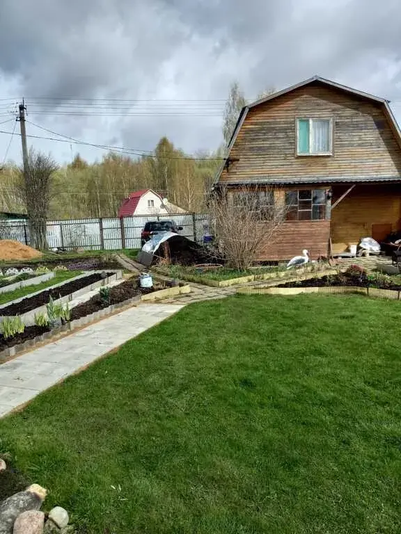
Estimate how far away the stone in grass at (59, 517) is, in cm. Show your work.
Edges: (51, 509), (67, 525)
Actual span ≈ 13.7 cm
Apparent span = √((67 - 51)² + (525 - 509)²) = 23 px
Focal length ≈ 380 px
Depth = focal length · actual span / apparent span = 380 · 13.7 / 23 = 226.3 cm
